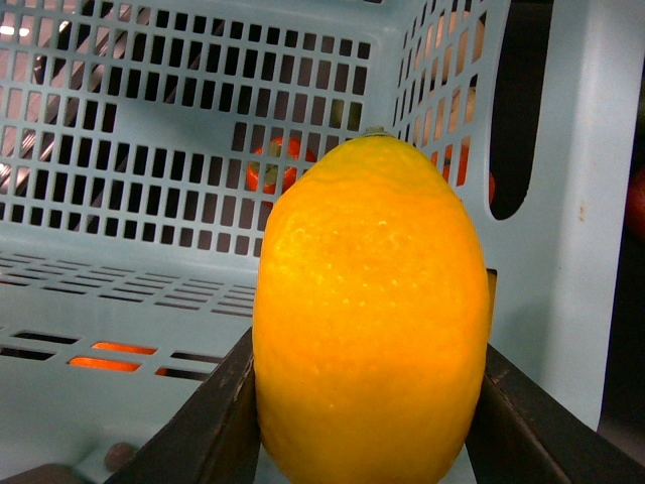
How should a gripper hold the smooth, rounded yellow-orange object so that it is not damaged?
Gently, with light even pressure
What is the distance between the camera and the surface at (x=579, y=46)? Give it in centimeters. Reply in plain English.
Roughly 11.2 centimeters from the viewpoint.
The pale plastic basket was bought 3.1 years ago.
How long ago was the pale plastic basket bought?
3.1 years ago
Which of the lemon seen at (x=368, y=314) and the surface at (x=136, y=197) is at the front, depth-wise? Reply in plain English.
The lemon seen at (x=368, y=314) sits closer.
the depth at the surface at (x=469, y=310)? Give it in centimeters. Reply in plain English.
6.9 centimeters from the camera.
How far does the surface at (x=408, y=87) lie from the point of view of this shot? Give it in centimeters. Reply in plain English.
26.9 centimeters from the camera.
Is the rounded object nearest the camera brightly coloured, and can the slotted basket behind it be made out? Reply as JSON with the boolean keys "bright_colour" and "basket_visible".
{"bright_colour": true, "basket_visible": true}
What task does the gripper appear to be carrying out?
It seems to be holding a yellow-orange object at a slotted plastic basket, either picking it up or putting it in.
